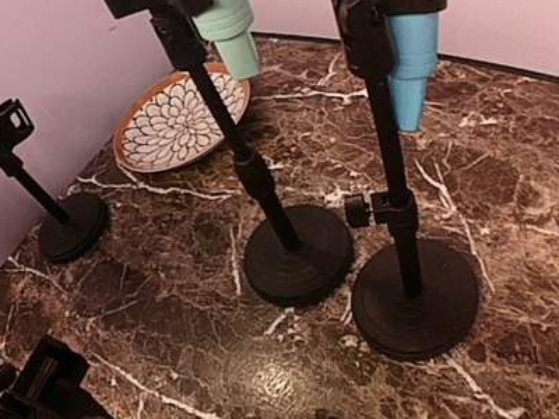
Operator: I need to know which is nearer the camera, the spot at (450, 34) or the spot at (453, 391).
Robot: spot at (453, 391)
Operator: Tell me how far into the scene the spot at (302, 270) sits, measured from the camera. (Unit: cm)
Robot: 44.0
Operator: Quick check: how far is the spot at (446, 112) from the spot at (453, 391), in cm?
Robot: 30.9
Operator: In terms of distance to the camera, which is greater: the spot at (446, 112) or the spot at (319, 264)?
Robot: spot at (446, 112)
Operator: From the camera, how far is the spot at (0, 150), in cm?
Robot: 48.7
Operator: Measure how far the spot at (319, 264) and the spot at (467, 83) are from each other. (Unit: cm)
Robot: 29.3
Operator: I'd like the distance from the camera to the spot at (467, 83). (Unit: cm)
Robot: 53.5
